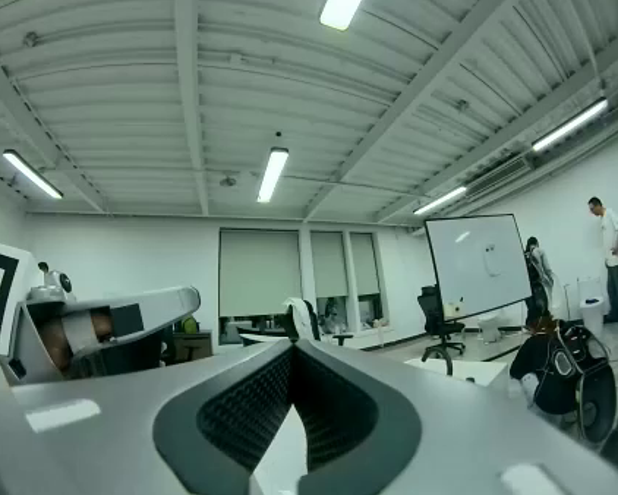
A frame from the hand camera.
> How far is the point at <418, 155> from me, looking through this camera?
Around 274.1 centimetres.
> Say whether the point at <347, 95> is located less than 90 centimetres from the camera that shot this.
No.
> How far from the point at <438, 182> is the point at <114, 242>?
Around 554.7 centimetres.
